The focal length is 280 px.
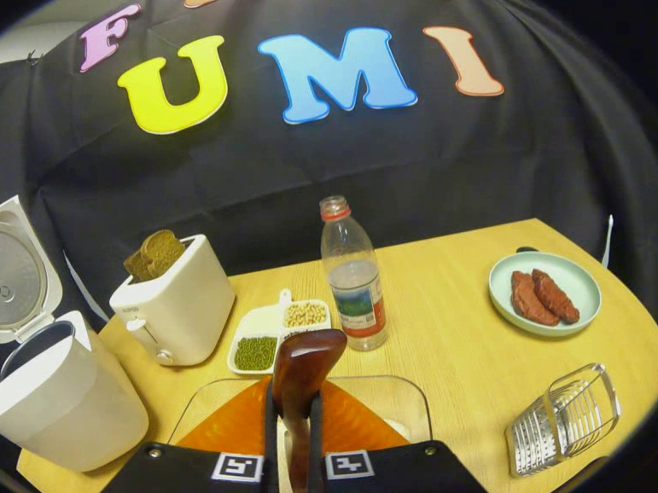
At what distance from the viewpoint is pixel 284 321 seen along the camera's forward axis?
0.45m

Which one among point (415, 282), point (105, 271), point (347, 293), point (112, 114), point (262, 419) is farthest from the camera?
point (105, 271)

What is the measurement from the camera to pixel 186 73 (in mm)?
548

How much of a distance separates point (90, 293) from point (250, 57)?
1.14 meters

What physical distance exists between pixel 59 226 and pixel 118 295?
0.78 metres

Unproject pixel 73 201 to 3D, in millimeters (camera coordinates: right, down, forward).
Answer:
(-884, -205, 636)

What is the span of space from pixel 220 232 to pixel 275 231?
0.16 meters

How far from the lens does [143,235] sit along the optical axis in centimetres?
72.5

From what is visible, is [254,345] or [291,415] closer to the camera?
[291,415]

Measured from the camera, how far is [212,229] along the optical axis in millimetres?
746

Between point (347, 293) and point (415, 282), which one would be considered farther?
point (415, 282)

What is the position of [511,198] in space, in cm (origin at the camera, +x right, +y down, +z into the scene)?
(58.4, -17.9, 71.2)

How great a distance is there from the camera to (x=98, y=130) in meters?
0.56

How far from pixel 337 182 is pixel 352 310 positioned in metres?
0.48

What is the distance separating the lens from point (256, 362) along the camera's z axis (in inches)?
14.31

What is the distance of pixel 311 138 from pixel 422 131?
30.3cm

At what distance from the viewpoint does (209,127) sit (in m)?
0.63

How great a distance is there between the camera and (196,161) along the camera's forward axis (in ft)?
2.17

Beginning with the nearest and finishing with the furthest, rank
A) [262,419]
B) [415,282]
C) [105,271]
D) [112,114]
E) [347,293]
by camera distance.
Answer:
[262,419], [347,293], [415,282], [112,114], [105,271]

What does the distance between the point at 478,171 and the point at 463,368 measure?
637 millimetres

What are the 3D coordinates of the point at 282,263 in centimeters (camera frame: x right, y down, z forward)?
(-13.6, 5.6, 80.6)

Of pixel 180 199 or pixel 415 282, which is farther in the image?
pixel 180 199

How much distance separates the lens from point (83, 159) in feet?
1.93
